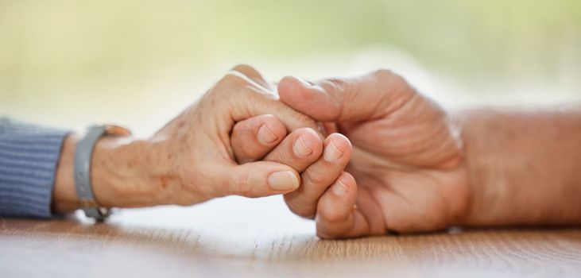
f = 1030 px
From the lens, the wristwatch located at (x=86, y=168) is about 67.4cm away.
